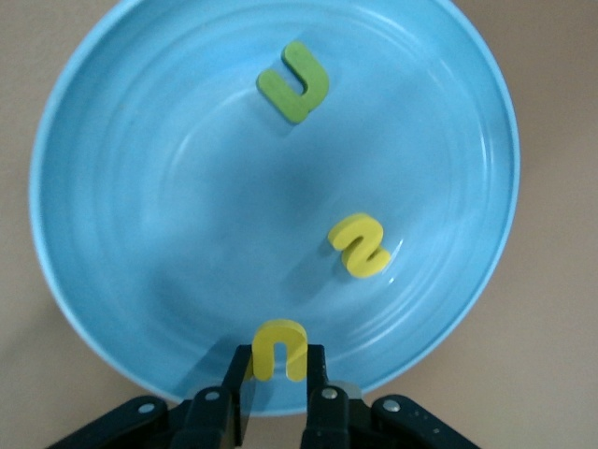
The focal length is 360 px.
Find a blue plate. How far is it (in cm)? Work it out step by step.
Location: (185, 206)
Edge pixels: (30, 199), (515, 199)
Span in pixels = 515 − 30 = 485 px
True span ≈ 19.2 cm
Depth = focal length × true span ÷ span in pixels = 360 × 19.2 ÷ 485 = 14.3 cm
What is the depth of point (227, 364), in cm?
17.7
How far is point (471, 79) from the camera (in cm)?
14.6
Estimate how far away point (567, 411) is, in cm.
28.5
